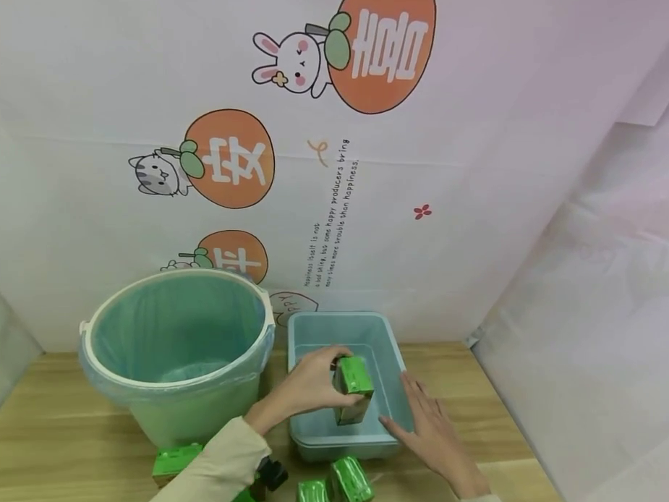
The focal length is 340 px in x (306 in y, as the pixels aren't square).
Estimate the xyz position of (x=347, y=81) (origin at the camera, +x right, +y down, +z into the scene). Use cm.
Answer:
(1.6, -23.2, 42.5)

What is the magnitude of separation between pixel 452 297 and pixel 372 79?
54.8 cm

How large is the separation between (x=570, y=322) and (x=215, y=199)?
0.67 meters

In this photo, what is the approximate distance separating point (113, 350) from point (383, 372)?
1.654 feet

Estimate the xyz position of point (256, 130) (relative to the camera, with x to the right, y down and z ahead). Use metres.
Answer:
(-0.103, -0.176, 0.449)

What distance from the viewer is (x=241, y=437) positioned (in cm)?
40.1

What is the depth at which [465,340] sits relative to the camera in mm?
913

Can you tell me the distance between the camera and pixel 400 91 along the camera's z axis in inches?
17.65

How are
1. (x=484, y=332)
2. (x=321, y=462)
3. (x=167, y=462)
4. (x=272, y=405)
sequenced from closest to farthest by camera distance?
1. (x=272, y=405)
2. (x=167, y=462)
3. (x=321, y=462)
4. (x=484, y=332)

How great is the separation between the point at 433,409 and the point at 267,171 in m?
0.49

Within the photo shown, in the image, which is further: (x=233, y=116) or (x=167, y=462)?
(x=167, y=462)

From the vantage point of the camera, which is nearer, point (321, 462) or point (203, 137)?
point (203, 137)

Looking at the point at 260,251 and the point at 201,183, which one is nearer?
the point at 201,183

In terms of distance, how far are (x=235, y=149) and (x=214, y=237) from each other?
181 millimetres

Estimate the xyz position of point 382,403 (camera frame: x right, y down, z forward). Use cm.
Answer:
(9.7, 34.5, 70.2)

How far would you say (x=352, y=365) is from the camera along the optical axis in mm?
519

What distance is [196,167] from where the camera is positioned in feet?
1.56

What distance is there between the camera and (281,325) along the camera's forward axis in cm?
75.8

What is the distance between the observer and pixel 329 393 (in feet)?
1.48

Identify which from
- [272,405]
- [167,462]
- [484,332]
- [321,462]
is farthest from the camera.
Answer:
[484,332]

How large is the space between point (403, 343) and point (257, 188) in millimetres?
618

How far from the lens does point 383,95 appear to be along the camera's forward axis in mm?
447

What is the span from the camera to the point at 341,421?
1.743ft
